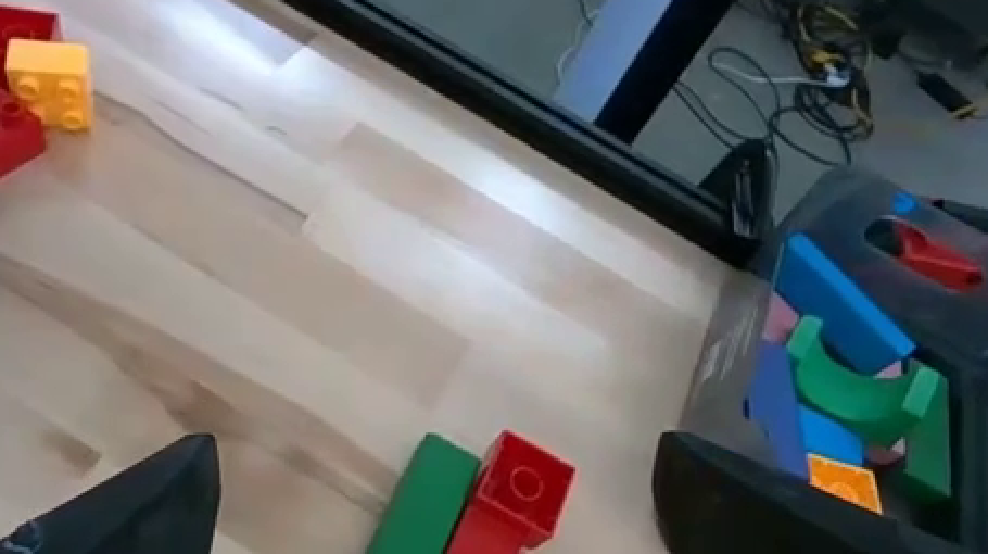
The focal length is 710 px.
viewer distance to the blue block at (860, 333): 33cm
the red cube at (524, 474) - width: 3cm
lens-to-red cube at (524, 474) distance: 27cm
